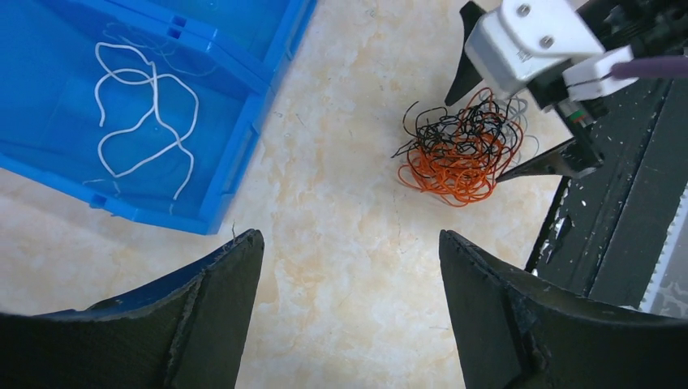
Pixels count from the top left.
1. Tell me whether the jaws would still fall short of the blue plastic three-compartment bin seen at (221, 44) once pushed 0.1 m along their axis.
yes
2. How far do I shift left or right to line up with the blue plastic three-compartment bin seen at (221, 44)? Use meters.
0.103 m left
